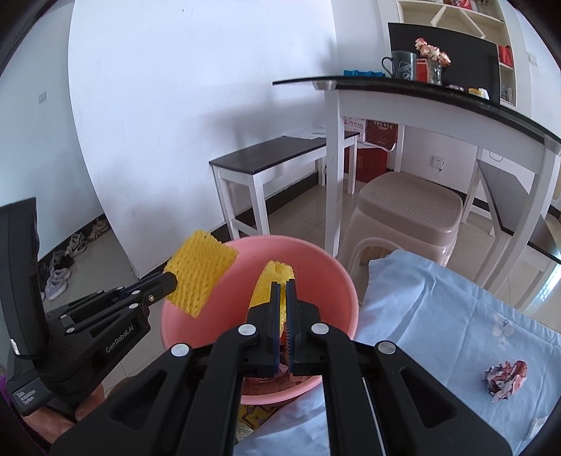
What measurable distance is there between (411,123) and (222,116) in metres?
0.808

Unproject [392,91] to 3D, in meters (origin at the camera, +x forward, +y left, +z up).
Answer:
(0.375, -0.257, 0.324)

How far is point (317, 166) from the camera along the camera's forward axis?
5.276 feet

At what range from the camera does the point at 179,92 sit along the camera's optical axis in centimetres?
68.0

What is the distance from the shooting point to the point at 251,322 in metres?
0.085

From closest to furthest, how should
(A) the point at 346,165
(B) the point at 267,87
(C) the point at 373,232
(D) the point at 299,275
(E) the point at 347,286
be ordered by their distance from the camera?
(E) the point at 347,286, (D) the point at 299,275, (C) the point at 373,232, (B) the point at 267,87, (A) the point at 346,165

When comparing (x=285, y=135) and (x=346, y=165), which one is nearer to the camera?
(x=285, y=135)

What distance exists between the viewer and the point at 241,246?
0.310 meters

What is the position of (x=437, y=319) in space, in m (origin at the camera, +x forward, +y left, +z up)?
(0.202, -0.196, -0.110)

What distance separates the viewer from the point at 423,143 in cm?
128.8

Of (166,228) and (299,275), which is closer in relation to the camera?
(299,275)

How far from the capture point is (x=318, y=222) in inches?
50.71

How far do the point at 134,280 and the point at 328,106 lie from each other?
3.940 ft

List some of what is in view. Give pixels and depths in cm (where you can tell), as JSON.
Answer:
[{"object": "crumpled paper ball", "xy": [505, 380]}, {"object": "beige plastic stool", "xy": [410, 207], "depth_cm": 44.2}, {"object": "yellow foam net", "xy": [200, 273]}, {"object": "blue cloth", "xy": [438, 298], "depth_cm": 21.9}, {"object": "pink basin", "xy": [322, 266], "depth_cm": 27.2}]

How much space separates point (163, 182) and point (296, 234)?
748mm

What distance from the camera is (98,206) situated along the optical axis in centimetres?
140.1

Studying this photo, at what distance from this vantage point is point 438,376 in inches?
5.75

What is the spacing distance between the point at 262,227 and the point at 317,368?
0.836m
